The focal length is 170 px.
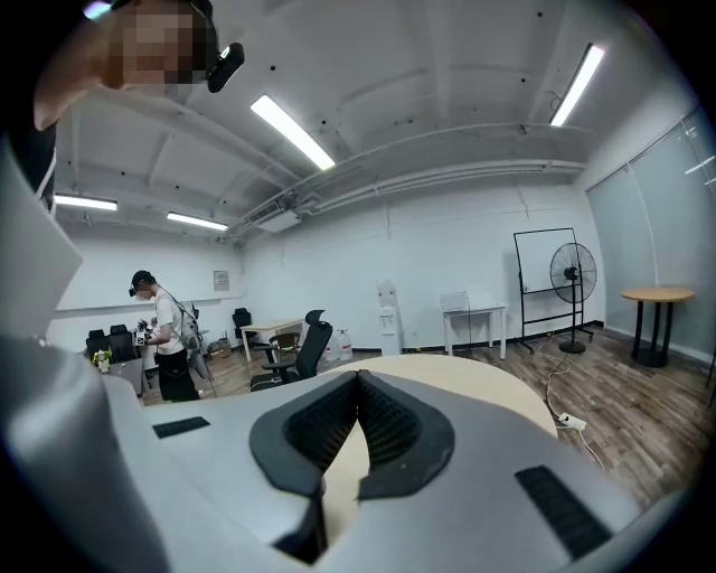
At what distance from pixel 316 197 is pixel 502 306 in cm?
331.5

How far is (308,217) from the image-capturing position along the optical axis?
340.2cm

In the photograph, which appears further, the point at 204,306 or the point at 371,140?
the point at 204,306

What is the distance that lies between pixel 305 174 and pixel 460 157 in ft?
9.370

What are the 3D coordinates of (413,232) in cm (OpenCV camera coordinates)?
(87.7, -93.9, 264.7)

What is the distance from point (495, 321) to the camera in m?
2.234

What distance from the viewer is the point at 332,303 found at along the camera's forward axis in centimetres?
321.0

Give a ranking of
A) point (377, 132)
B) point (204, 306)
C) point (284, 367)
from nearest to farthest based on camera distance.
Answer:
point (284, 367)
point (377, 132)
point (204, 306)

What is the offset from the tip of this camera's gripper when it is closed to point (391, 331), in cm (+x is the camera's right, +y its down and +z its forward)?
(49.4, 62.5, 250.6)

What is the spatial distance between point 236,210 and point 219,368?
3363 mm

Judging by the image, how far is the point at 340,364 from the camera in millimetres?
2622

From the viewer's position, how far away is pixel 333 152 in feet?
7.914

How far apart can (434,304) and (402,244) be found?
1117 millimetres

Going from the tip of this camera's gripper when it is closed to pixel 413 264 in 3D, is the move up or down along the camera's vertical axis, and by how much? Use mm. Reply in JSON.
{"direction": "up", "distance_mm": 448}

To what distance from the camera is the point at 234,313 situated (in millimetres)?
4034

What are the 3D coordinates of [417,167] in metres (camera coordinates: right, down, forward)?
(1.047, -2.217, 2.604)

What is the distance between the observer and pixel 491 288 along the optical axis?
2.241 meters

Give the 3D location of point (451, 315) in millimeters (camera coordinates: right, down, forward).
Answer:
(1160, 330, 1991)

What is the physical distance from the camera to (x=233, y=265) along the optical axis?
13.508 feet

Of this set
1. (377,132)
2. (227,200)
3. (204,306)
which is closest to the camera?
(377,132)

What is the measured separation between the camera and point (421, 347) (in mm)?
2657

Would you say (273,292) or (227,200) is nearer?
(227,200)

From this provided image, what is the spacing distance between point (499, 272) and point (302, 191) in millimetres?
3621

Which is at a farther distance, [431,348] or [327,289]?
[327,289]

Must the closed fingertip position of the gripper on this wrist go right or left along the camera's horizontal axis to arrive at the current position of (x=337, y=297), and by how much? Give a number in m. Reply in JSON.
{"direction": "left", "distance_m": 0.426}

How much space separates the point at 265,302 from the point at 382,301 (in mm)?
3015

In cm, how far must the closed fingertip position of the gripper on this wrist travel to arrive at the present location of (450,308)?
216.9
